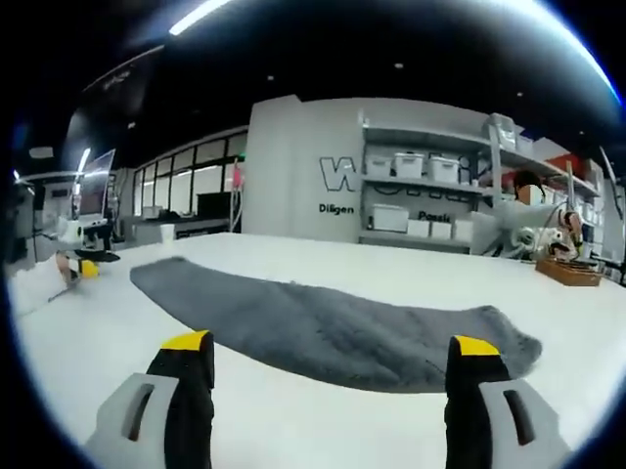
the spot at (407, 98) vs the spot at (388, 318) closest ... the spot at (388, 318)
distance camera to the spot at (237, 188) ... 2.65 meters
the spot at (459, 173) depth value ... 2.19 meters
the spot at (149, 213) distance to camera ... 2.49 meters
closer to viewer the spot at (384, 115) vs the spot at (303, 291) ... the spot at (303, 291)
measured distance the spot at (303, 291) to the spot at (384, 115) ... 2.84 meters
